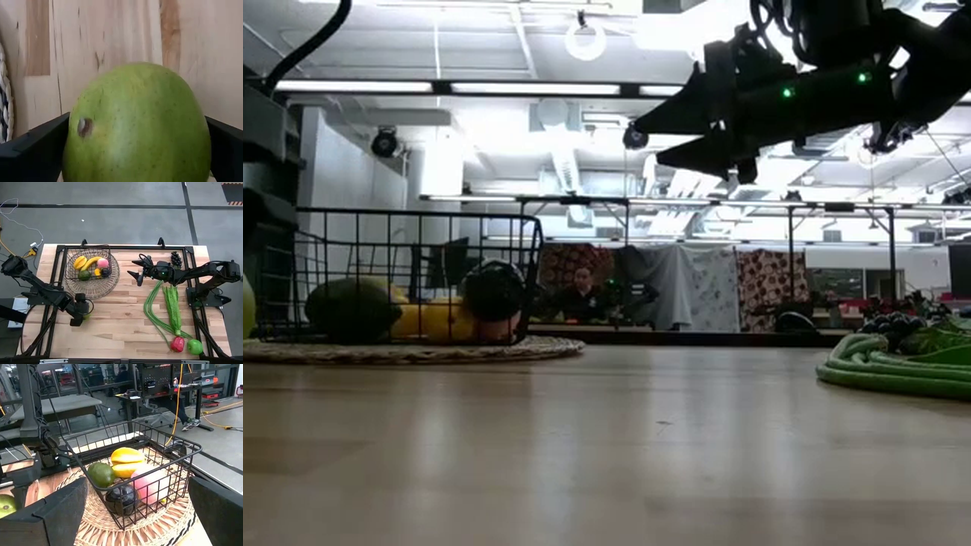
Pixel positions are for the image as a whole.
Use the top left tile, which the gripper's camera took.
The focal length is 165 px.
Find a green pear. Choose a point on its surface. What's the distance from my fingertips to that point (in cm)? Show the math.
Where the fingertips would meet: pixel (137, 121), depth ≈ 11.0 cm
Green pear: pixel (135, 126), depth ≈ 6.4 cm
Ahead = object depth − fingertip depth = 6.4 − 11.0 = -4.6 cm
Right of the fingertips ≈ -0.5 cm
Down from the fingertips ≈ -0.6 cm
Distance = √(ahead² + right² + down²) = √((-4.6)² + (-0.5)² + (-0.6)²) = 4.7 cm
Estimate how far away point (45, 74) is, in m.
0.134
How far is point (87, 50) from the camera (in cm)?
13.6
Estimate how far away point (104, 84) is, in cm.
7.4
